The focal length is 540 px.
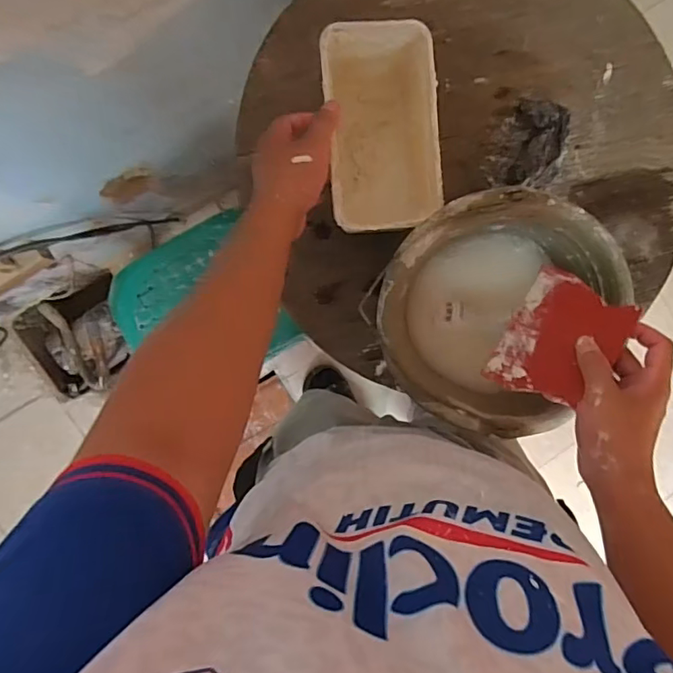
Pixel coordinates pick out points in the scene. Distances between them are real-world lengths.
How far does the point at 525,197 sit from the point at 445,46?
0.288m

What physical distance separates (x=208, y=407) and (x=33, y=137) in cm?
60.4

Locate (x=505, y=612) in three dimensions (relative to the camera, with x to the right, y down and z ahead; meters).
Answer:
(0.089, 0.144, 0.272)

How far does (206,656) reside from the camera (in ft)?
0.692

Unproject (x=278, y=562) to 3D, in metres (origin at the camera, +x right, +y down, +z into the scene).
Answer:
(-0.029, 0.116, 0.276)

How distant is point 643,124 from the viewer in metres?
0.700

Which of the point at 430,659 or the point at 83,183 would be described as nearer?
the point at 430,659

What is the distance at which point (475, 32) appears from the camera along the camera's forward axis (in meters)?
0.669

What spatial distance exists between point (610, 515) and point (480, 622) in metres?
0.207

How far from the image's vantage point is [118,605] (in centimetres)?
25.2

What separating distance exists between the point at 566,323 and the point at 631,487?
155mm

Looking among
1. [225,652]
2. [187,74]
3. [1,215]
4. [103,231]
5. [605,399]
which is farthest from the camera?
[103,231]

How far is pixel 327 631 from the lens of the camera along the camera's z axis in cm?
22.6

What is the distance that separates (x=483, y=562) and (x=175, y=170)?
3.233 ft

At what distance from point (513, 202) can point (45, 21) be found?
50.1 centimetres

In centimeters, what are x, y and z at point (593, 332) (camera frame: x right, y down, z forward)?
(23.1, -0.4, 45.9)

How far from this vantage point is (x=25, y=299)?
1329 millimetres

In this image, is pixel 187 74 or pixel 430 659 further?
pixel 187 74

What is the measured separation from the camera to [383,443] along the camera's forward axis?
1.446 feet

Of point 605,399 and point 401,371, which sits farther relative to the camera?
point 401,371

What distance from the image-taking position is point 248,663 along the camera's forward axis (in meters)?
0.207

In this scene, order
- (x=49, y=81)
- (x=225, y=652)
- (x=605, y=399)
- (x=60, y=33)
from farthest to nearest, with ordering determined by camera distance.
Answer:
(x=49, y=81) → (x=60, y=33) → (x=605, y=399) → (x=225, y=652)

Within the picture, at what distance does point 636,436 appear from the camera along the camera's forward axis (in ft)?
1.318
